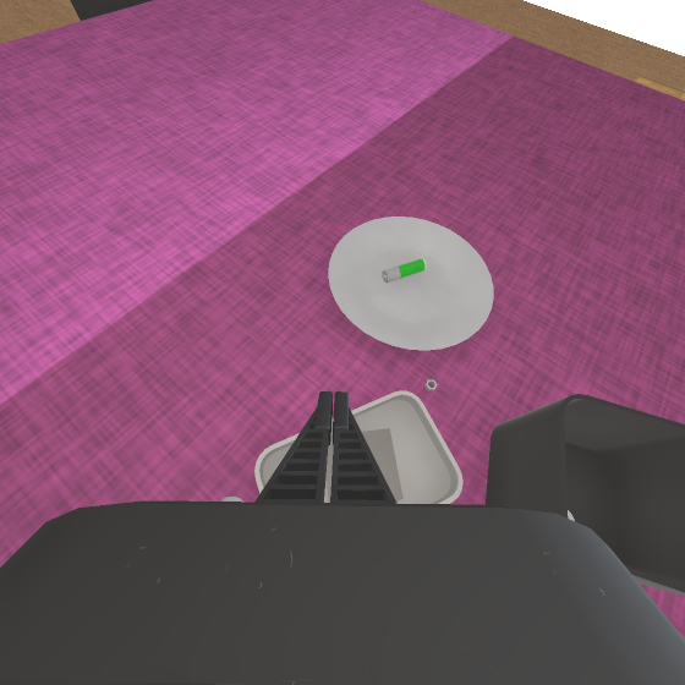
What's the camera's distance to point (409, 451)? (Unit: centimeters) I'd estimate 26.6 centimeters.
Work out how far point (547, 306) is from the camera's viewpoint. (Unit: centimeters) Maybe 35.1 centimeters.
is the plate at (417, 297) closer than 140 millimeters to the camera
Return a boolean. False
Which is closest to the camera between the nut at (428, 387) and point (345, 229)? The nut at (428, 387), it seems.
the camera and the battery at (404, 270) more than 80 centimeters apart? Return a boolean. False
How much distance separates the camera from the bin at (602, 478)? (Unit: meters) Roughly 0.267 meters from the viewpoint.
